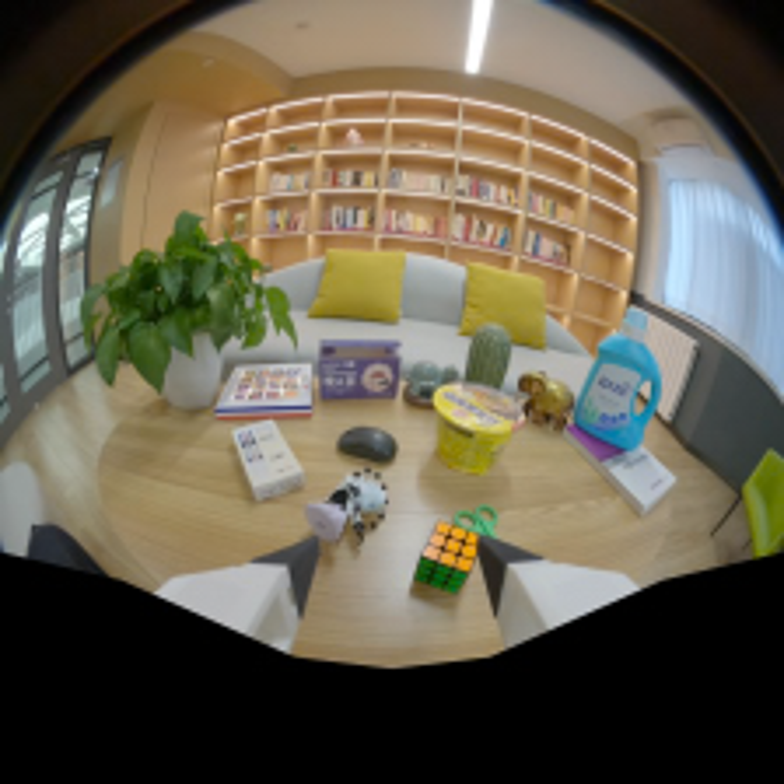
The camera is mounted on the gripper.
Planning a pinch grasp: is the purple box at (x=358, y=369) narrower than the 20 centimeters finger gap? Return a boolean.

True

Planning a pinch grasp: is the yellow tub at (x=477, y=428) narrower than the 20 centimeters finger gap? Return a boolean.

True

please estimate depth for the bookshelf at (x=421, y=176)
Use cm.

~202.7 centimeters

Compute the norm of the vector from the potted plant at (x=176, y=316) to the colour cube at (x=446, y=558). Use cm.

~48.8 centimeters

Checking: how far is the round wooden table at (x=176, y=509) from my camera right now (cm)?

~32.0 centimeters

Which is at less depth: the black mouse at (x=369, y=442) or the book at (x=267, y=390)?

The black mouse

